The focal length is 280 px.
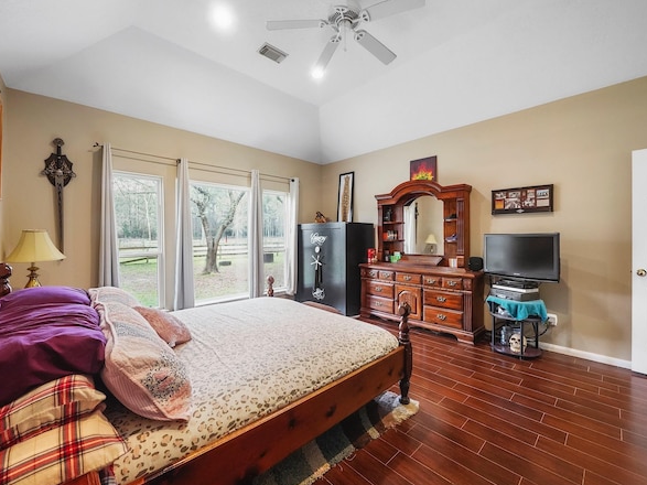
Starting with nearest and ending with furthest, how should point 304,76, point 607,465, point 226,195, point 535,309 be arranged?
point 607,465 < point 535,309 < point 304,76 < point 226,195

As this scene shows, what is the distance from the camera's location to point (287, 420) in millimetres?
1395

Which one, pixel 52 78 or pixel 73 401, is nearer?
pixel 73 401

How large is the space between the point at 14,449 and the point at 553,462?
2453 mm

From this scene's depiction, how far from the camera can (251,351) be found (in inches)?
67.9

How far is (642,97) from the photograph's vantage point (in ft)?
8.41

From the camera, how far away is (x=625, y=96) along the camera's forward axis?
104 inches

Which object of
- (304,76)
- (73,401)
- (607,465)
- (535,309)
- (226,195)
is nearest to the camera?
(73,401)

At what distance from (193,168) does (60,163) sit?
1353 millimetres

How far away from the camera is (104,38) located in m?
2.79

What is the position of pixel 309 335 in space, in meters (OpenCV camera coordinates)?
(-0.10, 0.65, 1.96)

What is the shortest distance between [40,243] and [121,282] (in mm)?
1163

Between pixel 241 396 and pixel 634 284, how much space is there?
3.50m

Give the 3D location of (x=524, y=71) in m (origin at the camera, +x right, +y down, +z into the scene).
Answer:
(2.11, -1.80, 2.91)

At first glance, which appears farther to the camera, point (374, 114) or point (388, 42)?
point (374, 114)

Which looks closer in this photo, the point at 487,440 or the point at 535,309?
the point at 487,440

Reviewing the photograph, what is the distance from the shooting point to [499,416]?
2.00 metres

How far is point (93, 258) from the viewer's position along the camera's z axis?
3323 mm

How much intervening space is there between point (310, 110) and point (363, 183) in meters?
1.46

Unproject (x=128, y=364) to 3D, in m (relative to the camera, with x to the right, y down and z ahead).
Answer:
(-0.75, 0.47, 1.12)

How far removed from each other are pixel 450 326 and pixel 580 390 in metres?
1.34

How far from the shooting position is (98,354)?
1.11 m

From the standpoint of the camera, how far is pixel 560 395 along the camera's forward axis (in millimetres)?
2242
